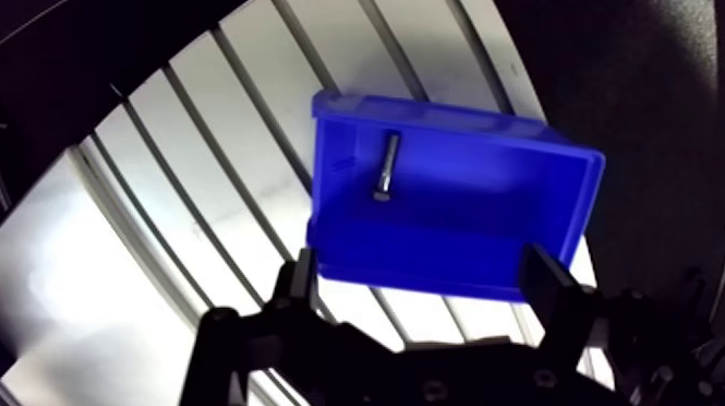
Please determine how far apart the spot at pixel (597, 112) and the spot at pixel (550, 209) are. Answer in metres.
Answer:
Approximately 1.111 metres
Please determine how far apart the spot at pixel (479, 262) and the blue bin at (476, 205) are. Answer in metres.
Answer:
Approximately 0.045 metres
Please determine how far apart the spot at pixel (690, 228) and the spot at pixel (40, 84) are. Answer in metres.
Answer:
Approximately 2.604 metres
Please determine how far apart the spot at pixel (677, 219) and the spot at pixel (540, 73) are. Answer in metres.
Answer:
Approximately 0.801 metres
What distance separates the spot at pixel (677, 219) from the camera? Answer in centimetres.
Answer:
Approximately 124.2 centimetres
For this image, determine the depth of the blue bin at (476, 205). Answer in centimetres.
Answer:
Approximately 29.5 centimetres
